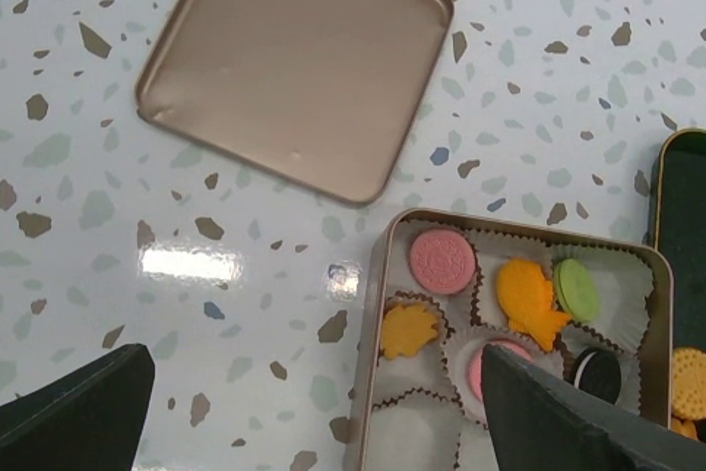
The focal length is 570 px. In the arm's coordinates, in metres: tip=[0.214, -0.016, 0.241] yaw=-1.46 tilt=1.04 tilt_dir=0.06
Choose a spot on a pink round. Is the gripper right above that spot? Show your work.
Pink round: at (442, 256)
Spot straight below the gripper: (296, 366)
Error right in the picture ≈ 0.092 m
Error up in the picture ≈ 0.070 m
Picture right, in the arm's axes = (cos(yaw), sin(yaw)) = (cos(-1.46), sin(-1.46)) = (0.111, -0.994)
Picture up, in the arm's axes = (-sin(yaw), cos(yaw)) = (0.994, 0.111)
Move = error right × picture right + error up × picture up = 0.092 × (0.111, -0.994) + 0.070 × (0.994, 0.111) = (0.080, -0.084) m
New position = tip + move = (0.214, -0.016) + (0.080, -0.084) = (0.294, -0.100) m
Distance to move = √(0.080² + (-0.084)²) = 0.116 m
Lined up (within 0.02 m)? 0.116 ≥ 0.02, so no
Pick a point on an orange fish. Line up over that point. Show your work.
Orange fish: at (522, 288)
Spot straight below the gripper: (296, 366)
Error right in the picture ≈ 0.146 m
Error up in the picture ≈ 0.050 m
Picture right, in the arm's axes = (cos(yaw), sin(yaw)) = (cos(-1.46), sin(-1.46)) = (0.111, -0.994)
Picture up, in the arm's axes = (-sin(yaw), cos(yaw)) = (0.994, 0.111)
Move = error right × picture right + error up × picture up = 0.146 × (0.111, -0.994) + 0.050 × (0.994, 0.111) = (0.066, -0.140) m
New position = tip + move = (0.214, -0.016) + (0.066, -0.140) = (0.280, -0.156) m
Distance to move = √(0.066² + (-0.140)²) = 0.155 m
Already lined up (within 0.02 m)? 0.155 ≥ 0.02, so no
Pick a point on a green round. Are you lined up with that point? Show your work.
Green round: at (578, 296)
Spot straight below the gripper: (296, 366)
Error right in the picture ≈ 0.183 m
Error up in the picture ≈ 0.045 m
Picture right, in the arm's axes = (cos(yaw), sin(yaw)) = (cos(-1.46), sin(-1.46)) = (0.111, -0.994)
Picture up, in the arm's axes = (-sin(yaw), cos(yaw)) = (0.994, 0.111)
Move = error right × picture right + error up × picture up = 0.183 × (0.111, -0.994) + 0.045 × (0.994, 0.111) = (0.065, -0.177) m
New position = tip + move = (0.214, -0.016) + (0.065, -0.177) = (0.279, -0.193) m
Distance to move = √(0.065² + (-0.177)²) = 0.189 m
Lined up (within 0.02 m)? 0.189 ≥ 0.02, so no
